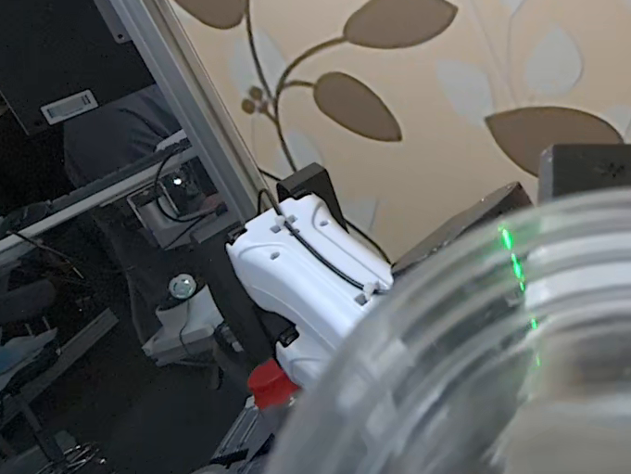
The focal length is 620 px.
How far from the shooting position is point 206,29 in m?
0.712

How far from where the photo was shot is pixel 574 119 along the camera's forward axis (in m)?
0.590

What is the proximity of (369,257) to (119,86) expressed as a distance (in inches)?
22.88

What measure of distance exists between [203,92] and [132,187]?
25.2 centimetres

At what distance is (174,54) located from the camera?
73.0 centimetres

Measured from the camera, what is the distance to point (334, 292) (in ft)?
1.320

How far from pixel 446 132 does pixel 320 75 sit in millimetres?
143

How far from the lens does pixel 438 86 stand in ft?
2.080

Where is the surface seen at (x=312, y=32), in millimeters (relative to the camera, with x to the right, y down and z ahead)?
(0, -196, 665)

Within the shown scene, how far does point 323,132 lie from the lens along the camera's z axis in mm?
711

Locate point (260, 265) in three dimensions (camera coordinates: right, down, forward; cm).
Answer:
(-2.9, 1.6, 44.1)

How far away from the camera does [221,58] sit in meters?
0.721

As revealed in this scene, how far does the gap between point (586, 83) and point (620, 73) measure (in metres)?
0.036

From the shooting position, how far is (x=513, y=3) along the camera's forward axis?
0.566 m

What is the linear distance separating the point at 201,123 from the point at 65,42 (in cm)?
21.7

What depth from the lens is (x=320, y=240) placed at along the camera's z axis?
418mm

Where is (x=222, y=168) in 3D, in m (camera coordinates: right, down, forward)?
(-0.091, -0.074, 0.763)
